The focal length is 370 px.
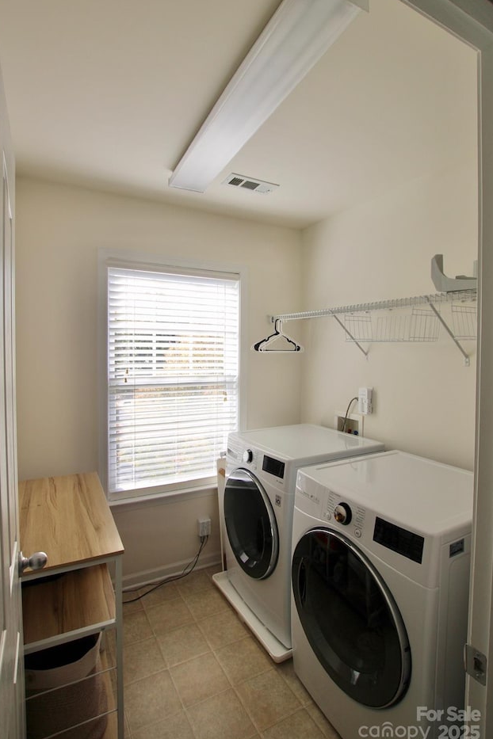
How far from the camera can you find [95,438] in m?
2.24

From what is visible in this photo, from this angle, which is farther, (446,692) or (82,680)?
(82,680)

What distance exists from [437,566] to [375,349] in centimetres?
139

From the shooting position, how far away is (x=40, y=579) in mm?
1607

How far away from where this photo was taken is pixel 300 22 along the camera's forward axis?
103cm

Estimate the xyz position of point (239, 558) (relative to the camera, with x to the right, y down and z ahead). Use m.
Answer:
(-0.04, 1.08, 2.13)

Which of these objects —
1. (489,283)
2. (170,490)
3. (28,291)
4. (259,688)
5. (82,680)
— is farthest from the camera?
(170,490)

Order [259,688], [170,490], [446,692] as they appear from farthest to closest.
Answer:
[170,490]
[259,688]
[446,692]

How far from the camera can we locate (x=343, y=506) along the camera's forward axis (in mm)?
1369

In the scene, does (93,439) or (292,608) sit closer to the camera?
(292,608)

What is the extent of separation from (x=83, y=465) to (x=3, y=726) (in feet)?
5.52

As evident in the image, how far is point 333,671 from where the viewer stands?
4.63 ft

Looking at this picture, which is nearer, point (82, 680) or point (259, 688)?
point (82, 680)

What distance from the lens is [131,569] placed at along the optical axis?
93.2 inches

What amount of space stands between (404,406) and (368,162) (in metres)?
1.28

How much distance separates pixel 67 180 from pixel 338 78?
5.03ft

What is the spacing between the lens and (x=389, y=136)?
1622 millimetres

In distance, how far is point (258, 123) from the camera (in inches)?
57.4

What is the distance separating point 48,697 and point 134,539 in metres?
1.03

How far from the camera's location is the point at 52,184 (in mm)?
2115

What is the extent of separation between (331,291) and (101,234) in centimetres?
154

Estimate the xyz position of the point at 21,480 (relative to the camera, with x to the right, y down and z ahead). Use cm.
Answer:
(-124, 61, 204)

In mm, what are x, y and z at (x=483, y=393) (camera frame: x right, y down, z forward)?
(394, 40, 624)
